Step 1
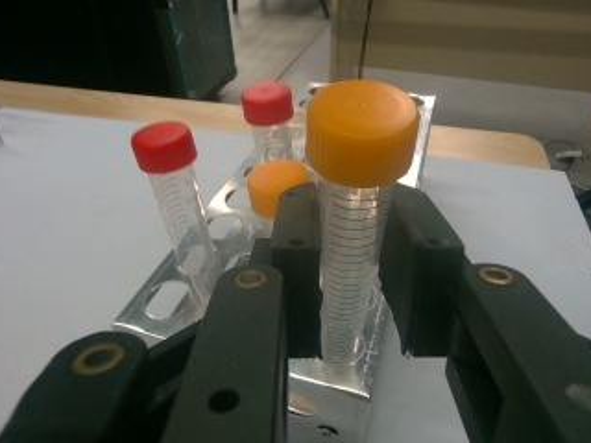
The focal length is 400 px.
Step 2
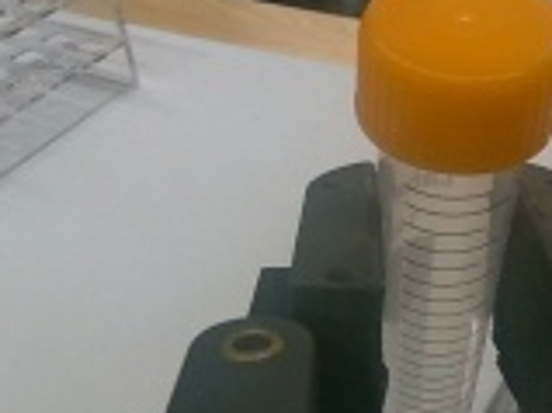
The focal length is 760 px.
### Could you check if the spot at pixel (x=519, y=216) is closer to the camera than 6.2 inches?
yes

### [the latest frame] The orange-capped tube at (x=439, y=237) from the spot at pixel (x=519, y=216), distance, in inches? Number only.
0.6

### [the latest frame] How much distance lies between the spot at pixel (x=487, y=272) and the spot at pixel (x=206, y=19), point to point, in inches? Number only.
21.2

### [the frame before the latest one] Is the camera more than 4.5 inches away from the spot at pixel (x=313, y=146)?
no

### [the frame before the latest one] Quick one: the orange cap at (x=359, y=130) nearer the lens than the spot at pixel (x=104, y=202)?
yes

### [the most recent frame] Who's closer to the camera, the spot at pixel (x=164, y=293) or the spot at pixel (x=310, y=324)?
spot at pixel (x=310, y=324)

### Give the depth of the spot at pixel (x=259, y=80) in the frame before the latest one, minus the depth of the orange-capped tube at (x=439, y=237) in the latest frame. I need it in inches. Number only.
84.4

